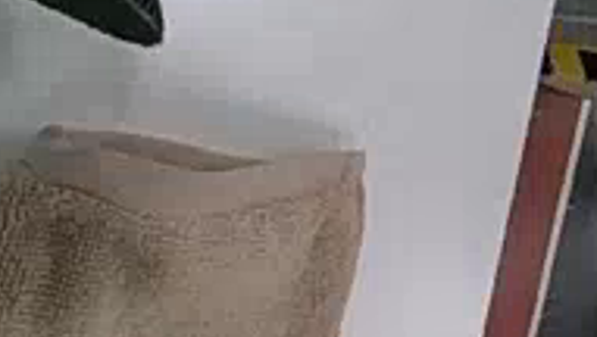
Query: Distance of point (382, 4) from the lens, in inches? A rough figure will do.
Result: Roughly 12in.
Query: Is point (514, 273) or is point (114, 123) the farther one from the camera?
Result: Point (514, 273).
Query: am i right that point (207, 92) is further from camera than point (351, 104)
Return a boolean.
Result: False
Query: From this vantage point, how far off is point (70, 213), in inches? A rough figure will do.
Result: Roughly 8in.
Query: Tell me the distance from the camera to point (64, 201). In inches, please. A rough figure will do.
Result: Roughly 7in.
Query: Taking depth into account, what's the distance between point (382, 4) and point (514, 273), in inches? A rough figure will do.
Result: Roughly 100in.
